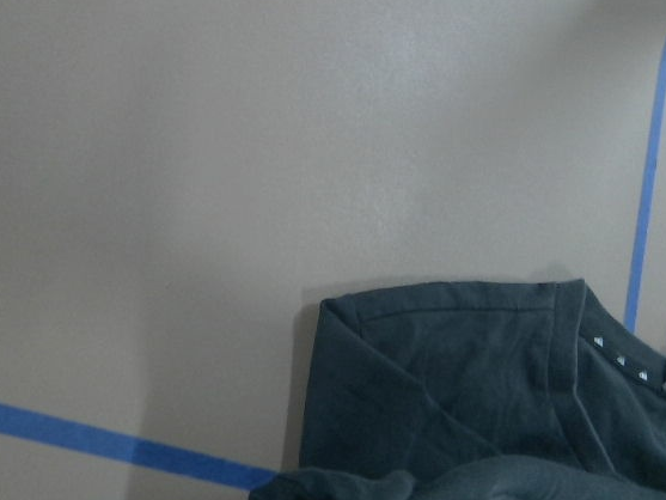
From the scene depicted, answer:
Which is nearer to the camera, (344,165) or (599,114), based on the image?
(344,165)

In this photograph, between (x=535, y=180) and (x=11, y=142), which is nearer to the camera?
(x=11, y=142)

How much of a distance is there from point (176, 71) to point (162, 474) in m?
0.170

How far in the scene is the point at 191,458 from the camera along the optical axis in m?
0.225

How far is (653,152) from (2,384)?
0.388 meters

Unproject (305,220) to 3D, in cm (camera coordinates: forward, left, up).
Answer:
(25.7, 1.3, 1.4)

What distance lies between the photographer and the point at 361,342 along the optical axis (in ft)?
0.829

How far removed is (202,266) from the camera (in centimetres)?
23.7

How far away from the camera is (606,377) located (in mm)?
319

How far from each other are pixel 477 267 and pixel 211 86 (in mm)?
161

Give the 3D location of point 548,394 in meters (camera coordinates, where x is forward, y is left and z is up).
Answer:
(0.298, -0.114, -0.076)

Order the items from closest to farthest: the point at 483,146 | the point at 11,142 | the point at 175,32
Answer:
1. the point at 11,142
2. the point at 175,32
3. the point at 483,146

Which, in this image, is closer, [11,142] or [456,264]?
[11,142]

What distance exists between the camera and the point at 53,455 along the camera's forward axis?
0.669ft

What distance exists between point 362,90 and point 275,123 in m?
0.052

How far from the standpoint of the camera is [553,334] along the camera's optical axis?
0.303 m

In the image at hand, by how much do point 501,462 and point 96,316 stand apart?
0.642ft

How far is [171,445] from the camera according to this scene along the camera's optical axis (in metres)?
0.222

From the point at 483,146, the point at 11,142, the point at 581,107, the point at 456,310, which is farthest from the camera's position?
the point at 581,107

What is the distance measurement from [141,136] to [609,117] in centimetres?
28.5

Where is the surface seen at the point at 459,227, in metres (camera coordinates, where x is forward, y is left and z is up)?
(0.292, -0.066, 0.012)

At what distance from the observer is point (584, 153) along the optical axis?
341mm

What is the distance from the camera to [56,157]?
0.218 meters
